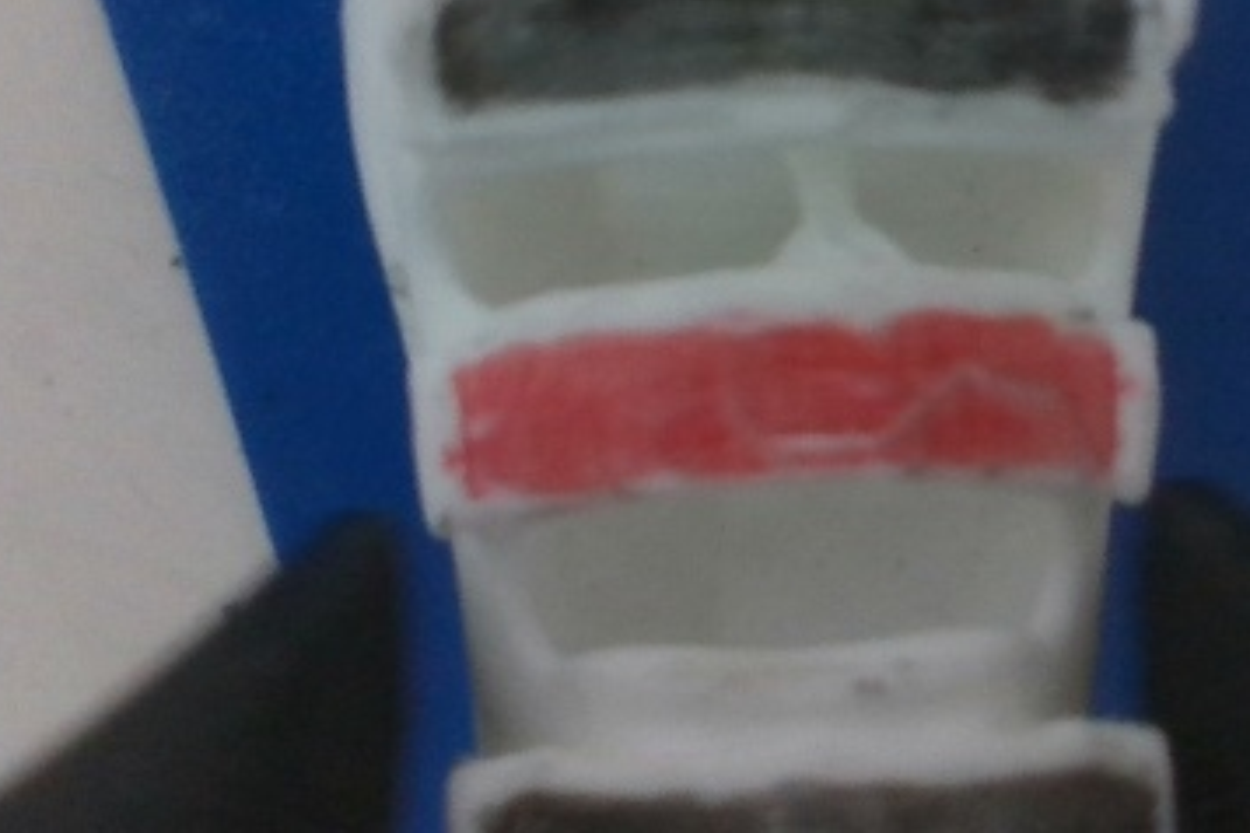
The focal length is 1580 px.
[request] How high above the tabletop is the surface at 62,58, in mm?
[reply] 0 millimeters
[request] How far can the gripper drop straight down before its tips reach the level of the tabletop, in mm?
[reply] 23 millimeters
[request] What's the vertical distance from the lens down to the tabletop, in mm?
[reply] 124 millimeters
